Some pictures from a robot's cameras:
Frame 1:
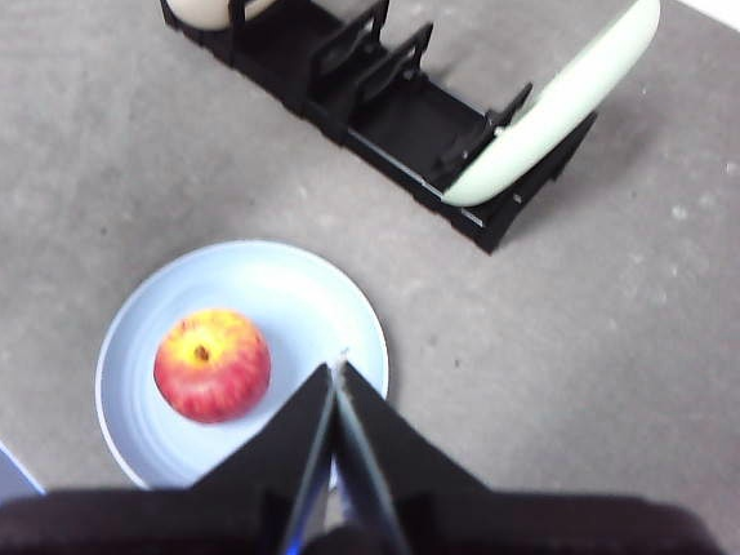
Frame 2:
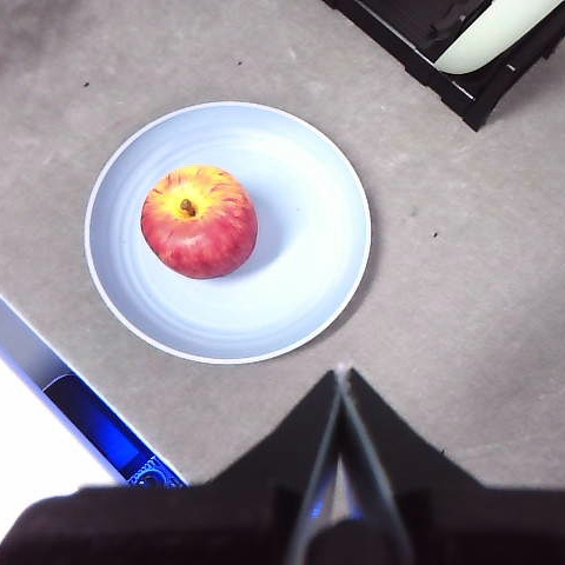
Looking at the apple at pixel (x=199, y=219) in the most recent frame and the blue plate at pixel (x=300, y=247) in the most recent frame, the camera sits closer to the apple.
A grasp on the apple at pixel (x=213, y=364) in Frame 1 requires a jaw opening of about 7.2 cm.
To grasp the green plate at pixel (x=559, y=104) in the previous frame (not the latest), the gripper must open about 3.1 cm.
